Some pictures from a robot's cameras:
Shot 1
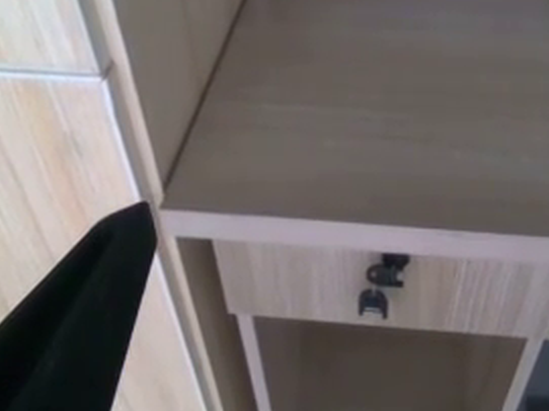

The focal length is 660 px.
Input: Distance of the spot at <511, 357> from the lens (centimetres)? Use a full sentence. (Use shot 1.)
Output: Looking through the camera, the spot at <511, 357> is about 63.2 cm away.
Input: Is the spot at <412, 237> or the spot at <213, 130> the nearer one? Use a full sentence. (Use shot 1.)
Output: Between the spot at <213, 130> and the spot at <412, 237>, the nearer to the camera turns out to be the spot at <412, 237>.
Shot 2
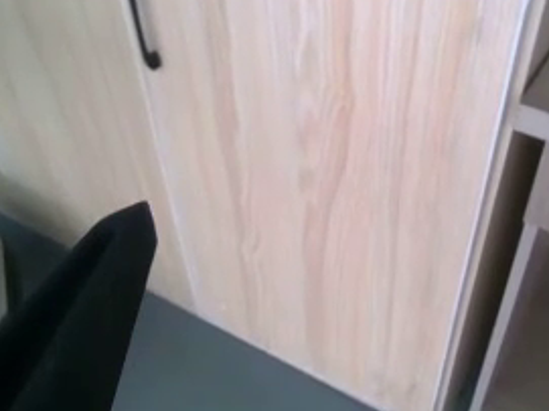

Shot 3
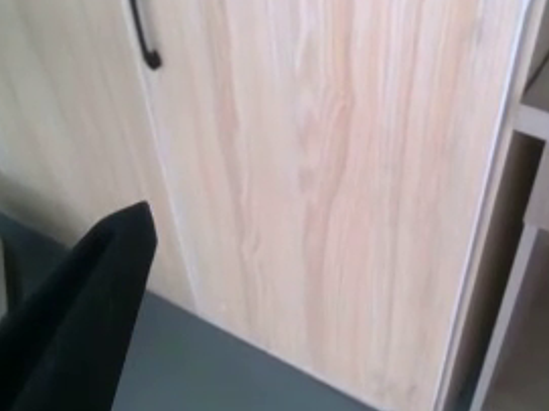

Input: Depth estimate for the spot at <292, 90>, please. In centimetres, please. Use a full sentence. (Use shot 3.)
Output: Looking through the camera, the spot at <292, 90> is about 67.7 cm away.
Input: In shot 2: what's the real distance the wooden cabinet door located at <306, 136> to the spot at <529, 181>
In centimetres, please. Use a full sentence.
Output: The estimated distance from the spot at <529, 181> to the wooden cabinet door located at <306, 136> is 24.1 cm.
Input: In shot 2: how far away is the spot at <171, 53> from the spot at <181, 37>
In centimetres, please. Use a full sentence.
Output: The spot at <181, 37> and the spot at <171, 53> sit about 3.0 cm from each other.
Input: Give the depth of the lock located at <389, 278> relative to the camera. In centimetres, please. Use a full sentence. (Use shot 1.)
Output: Seen from the camera, the lock located at <389, 278> lies at a depth of 48.4 cm.
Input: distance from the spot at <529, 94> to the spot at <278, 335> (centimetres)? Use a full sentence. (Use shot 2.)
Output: Going straight from the spot at <529, 94> to the spot at <278, 335> covers 58.2 cm.
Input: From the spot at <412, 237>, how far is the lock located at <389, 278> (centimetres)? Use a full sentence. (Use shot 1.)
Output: The lock located at <389, 278> lies at a distance from the spot at <412, 237> of about 4.4 cm.
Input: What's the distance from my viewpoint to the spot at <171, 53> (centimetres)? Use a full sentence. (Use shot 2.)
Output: Looking through the camera, the spot at <171, 53> is about 74.8 cm away.
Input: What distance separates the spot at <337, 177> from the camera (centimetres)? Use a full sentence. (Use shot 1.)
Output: Relative to the camera, the spot at <337, 177> sits at a depth of 49.1 cm.
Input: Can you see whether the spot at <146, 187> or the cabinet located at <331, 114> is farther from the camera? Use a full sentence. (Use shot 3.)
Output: Of the pair the spot at <146, 187> and the cabinet located at <331, 114>, the one farther out is the spot at <146, 187>.
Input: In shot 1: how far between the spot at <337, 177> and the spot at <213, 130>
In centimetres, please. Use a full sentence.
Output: The distance from the spot at <337, 177> to the spot at <213, 130> is 11.0 cm.
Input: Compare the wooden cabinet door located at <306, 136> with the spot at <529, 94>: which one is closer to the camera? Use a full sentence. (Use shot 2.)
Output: Of the wooden cabinet door located at <306, 136> and the spot at <529, 94>, the one in front from the camera's view is the spot at <529, 94>.
